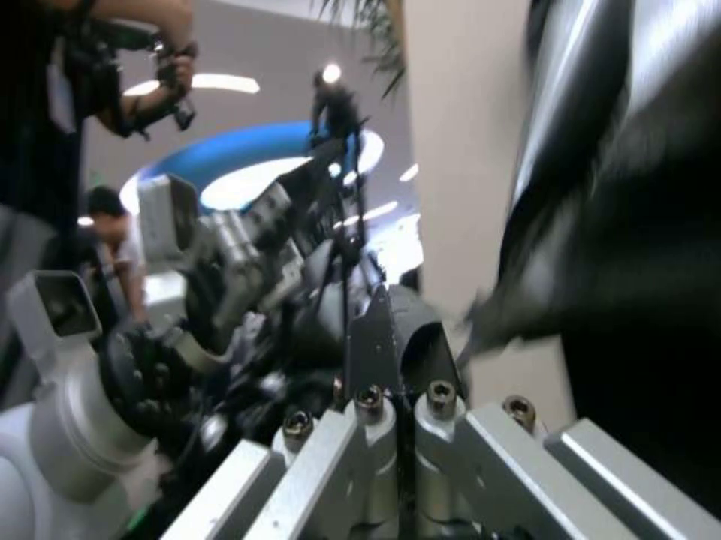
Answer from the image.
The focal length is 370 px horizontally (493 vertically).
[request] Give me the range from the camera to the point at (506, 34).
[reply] 52.6 centimetres
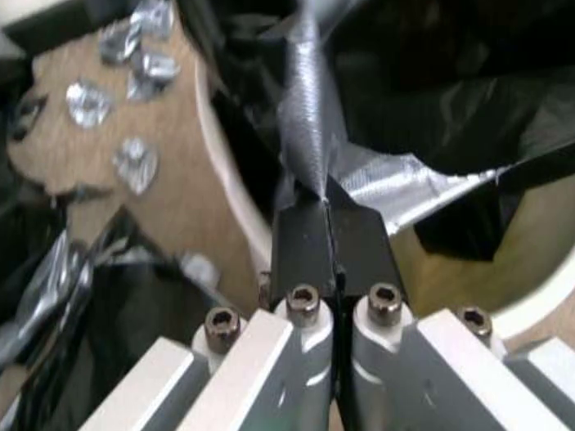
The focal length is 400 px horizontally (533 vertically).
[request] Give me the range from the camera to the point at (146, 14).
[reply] 56.7 centimetres
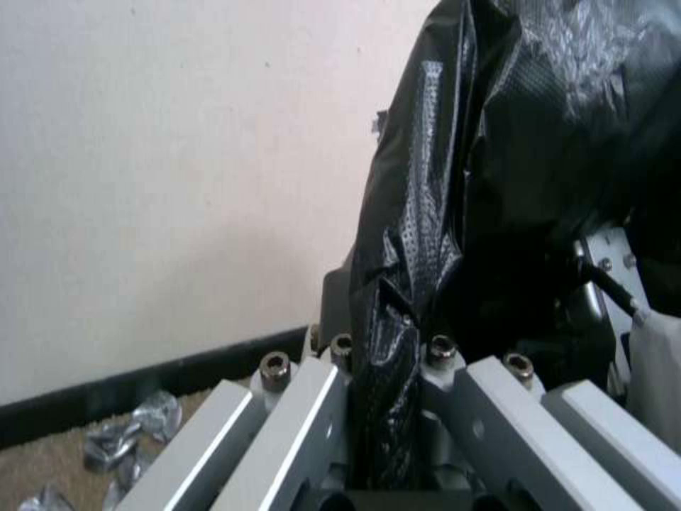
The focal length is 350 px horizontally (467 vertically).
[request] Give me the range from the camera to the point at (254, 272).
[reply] 46.8 centimetres
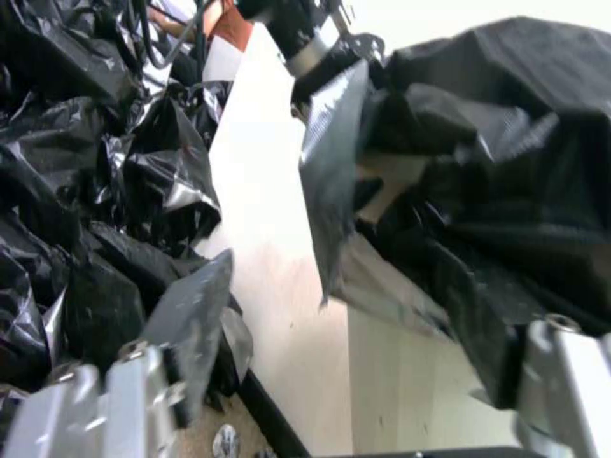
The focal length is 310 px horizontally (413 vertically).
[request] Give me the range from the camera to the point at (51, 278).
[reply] 42.9 centimetres
